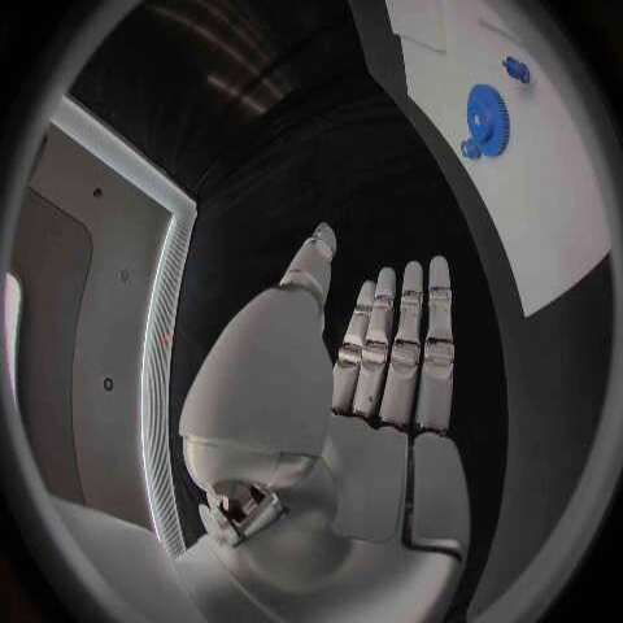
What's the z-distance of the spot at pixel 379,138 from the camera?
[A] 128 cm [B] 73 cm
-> [B] 73 cm
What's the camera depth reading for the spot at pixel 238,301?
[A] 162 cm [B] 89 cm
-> [B] 89 cm
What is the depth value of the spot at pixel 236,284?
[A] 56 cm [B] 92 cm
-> [B] 92 cm
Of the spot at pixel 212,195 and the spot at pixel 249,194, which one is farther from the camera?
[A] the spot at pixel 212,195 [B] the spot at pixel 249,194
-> [A] the spot at pixel 212,195
